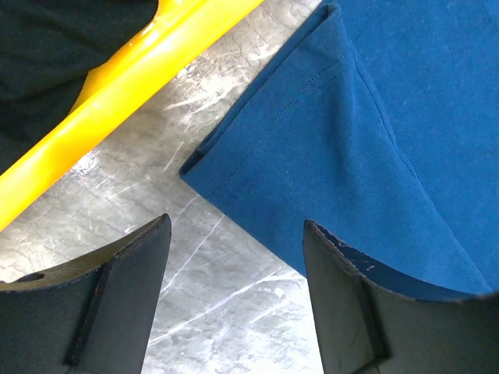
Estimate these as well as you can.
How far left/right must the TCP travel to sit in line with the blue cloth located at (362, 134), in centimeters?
8.0 right

